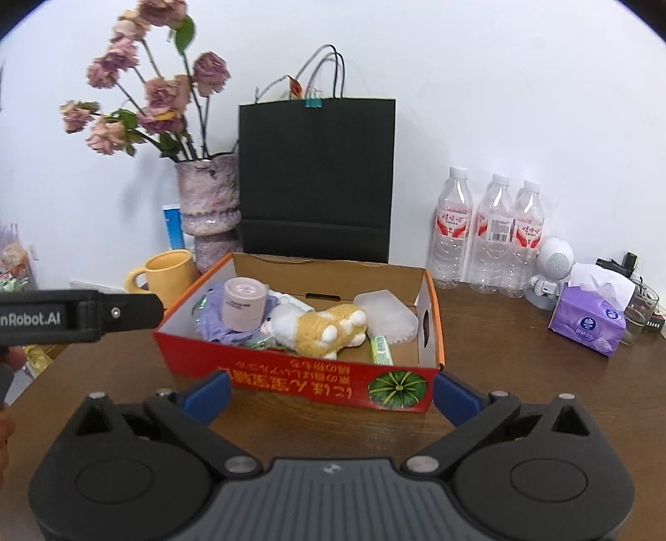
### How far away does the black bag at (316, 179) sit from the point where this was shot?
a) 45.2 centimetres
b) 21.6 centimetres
a

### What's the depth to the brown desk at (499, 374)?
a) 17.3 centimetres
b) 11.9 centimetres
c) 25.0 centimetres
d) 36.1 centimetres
d

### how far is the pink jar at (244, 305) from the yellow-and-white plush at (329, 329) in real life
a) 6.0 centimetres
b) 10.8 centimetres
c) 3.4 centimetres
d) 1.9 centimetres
b

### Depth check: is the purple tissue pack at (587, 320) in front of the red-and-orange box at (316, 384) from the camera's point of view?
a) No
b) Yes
a

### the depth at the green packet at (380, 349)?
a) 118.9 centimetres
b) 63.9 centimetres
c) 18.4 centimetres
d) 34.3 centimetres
d

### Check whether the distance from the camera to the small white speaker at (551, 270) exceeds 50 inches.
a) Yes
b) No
b

